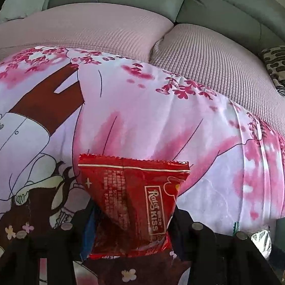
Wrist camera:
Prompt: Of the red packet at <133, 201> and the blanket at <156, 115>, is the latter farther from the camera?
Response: Yes.

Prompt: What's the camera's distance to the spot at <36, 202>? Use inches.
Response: 3.9 inches.

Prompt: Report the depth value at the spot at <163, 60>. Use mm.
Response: 299 millimetres.

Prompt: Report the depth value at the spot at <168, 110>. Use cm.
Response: 18.2 centimetres.

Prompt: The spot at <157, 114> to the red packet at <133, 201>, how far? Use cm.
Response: 11.5 centimetres.

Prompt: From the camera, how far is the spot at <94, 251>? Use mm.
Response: 81 millimetres.

